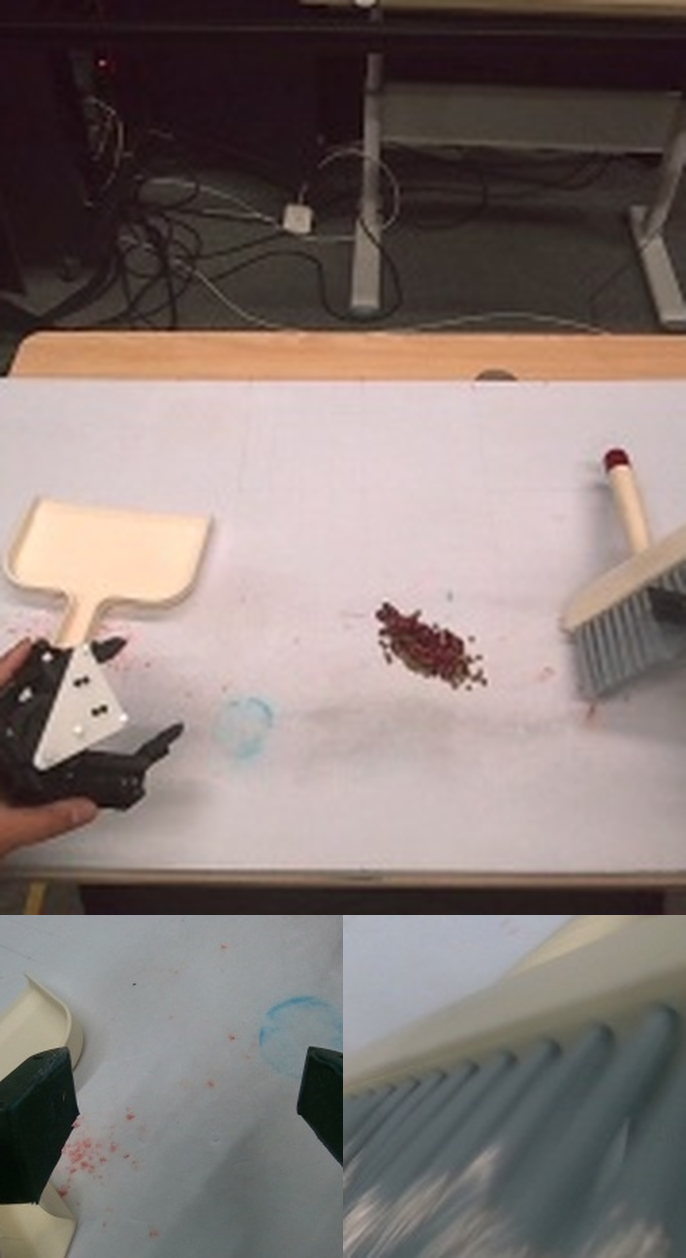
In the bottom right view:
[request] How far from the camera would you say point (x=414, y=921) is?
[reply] 9.3in.
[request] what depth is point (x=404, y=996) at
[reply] 8.5in.
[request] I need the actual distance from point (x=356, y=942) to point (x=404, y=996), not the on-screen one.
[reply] 1.5in.
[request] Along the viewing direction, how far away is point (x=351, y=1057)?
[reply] 7.8in.
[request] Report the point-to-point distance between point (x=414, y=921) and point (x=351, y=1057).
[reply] 3.0in.
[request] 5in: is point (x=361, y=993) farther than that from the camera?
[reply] Yes.
